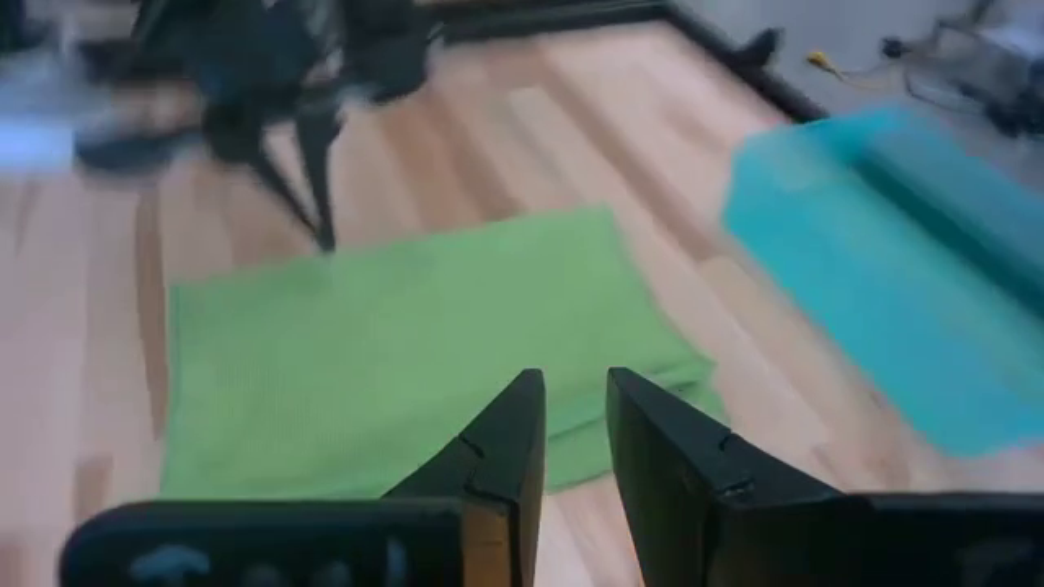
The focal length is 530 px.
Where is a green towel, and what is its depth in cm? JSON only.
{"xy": [346, 353], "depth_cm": 32.4}
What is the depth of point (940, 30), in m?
2.689
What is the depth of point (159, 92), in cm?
48.4
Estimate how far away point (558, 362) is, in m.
0.334
